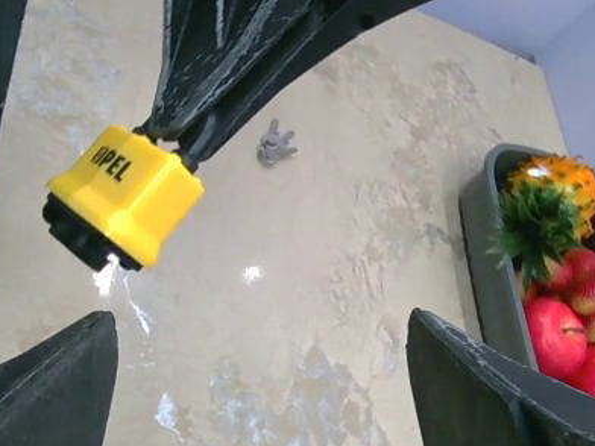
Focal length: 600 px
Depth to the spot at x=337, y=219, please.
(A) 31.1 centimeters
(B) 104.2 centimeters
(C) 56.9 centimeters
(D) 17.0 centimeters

(C) 56.9 centimeters

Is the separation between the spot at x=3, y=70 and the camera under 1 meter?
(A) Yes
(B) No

(A) Yes

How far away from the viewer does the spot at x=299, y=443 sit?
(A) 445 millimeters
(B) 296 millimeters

(A) 445 millimeters

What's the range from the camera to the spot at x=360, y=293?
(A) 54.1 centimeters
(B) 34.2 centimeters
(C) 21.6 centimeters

(A) 54.1 centimeters

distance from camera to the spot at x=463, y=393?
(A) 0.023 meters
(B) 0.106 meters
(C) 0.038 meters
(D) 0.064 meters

(B) 0.106 meters

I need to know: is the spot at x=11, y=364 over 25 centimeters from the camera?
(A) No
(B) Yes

(A) No

